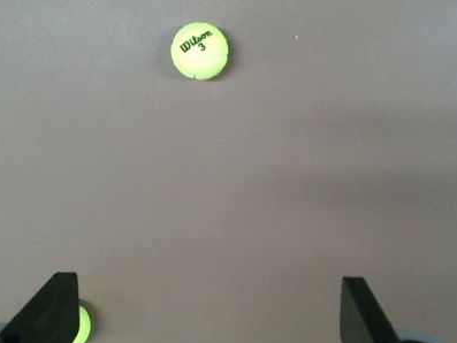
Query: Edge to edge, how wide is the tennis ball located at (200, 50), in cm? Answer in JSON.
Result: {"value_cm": 6.7}
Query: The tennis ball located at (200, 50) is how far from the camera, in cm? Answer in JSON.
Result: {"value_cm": 51.8}
